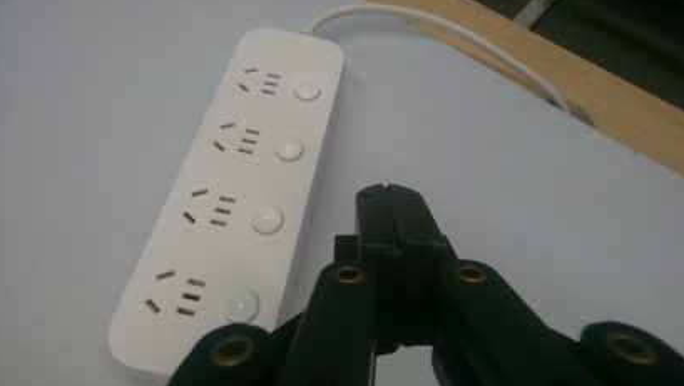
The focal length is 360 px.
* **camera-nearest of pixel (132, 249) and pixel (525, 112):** pixel (132, 249)
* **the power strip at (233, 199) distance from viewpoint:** 0.185 meters
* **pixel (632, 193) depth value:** 0.251 meters
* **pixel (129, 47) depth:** 0.262 meters
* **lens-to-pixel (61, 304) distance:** 0.183 meters
